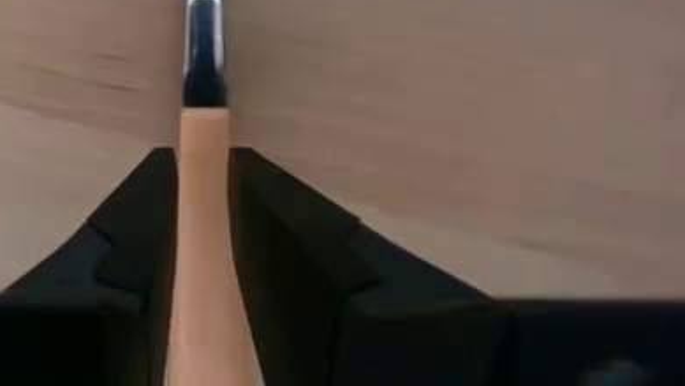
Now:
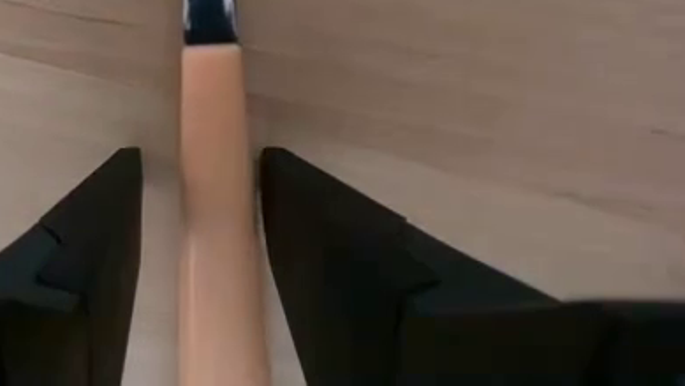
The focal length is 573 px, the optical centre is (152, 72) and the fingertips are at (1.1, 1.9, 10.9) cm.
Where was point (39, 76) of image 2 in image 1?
[64, 133]
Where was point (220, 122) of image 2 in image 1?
[217, 175]
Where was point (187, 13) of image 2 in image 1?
[185, 79]
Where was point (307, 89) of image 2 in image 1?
[296, 149]
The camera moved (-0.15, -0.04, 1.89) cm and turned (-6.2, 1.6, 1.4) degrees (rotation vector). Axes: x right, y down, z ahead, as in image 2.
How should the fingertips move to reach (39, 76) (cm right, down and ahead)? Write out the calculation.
Match in image 1: (64, 133)
Lens distortion: small
Without the rotation = (64, 133) rotated by (6.2, -1.6, -1.4) degrees = (49, 73)
Disparity in x = 49 − 39 = 10 px
Pixels from centre = 49 − 152 = -103 px
Depth = (focal length × move right − pixels from centre × move ahead) / disparity = (573 × (-0.15) − (-103) × 1.89) / 10 = (-85.95 − (-194.67)) / 10 = 108.72 / 10 = 10.9 cm
Right of the camera = (x − centre x) × depth / focal length = (39 − 152) × 10.9 / 573 = -2.1 cm
Down from the camera = (y − centre y) × depth / focal length = (76 − 72) × 10.9 / 573 = 0.1 cm
From the fingertips = (right, down, depth) − fingertips = (-2.1, 0.1, 10.9) − (1.1, 1.9, 10.9) = (-3.2, -1.8, 0.0) cm
Is that point where the fingertips would close? maybe
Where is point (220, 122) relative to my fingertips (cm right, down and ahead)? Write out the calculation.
Match in image 1: (217, 175)
Lens distortion: small
Without the rotation = (217, 175) rotated by (6.2, -1.6, -1.4) degrees = (202, 110)
Disparity in x = 202 − 220 = -18 px
Pixels from centre = 202 − 152 = 50 px
Depth = (focal length × move right − pixels from centre × move ahead) / disparity = (573 × (-0.15) − 50 × 1.89) / (-18) = (-85.95 − 94.5) / (-18) = -180.45 / (-18) = 10.0 cm
Right of the camera = (x − centre x) × depth / focal length = (220 − 152) × 10.0 / 573 = 1.2 cm
Down from the camera = (y − centre y) × depth / focal length = (122 − 72) × 10.0 / 573 = 0.9 cm
From the fingertips = (right, down, depth) − fingertips = (1.2, 0.9, 10.0) − (1.1, 1.9, 10.9) = (0.1, -1.0, -0.9) cm
Is that point where the fingertips would close? maybe
